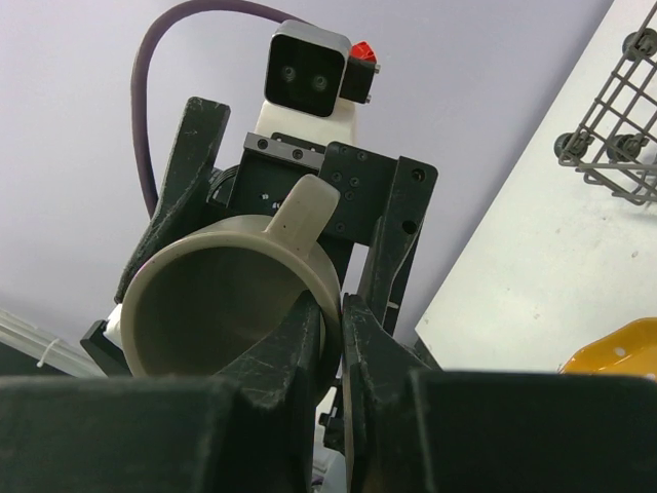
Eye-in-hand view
Prompt: What's the camera depth reading for point (238, 48)?
Response: 0.734 m.

Prompt: Is point (418, 189) or point (488, 267) the nearer one?
Response: Point (418, 189).

Prompt: What's the camera depth reading for point (8, 234)?
Response: 0.772 m.

